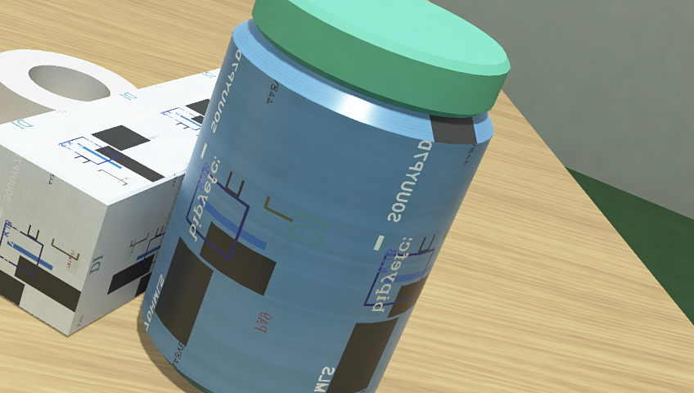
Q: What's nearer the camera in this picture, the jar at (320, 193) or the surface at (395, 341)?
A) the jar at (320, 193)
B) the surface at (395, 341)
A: A)
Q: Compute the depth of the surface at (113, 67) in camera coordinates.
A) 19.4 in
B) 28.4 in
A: A)
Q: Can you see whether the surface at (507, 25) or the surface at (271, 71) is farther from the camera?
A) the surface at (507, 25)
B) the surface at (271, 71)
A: A)
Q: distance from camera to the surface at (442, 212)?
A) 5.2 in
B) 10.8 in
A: B)
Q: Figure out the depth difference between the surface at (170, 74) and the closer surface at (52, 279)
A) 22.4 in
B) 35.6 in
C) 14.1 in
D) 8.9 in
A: D)
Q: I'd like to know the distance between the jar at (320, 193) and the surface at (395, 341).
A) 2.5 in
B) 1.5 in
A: A)
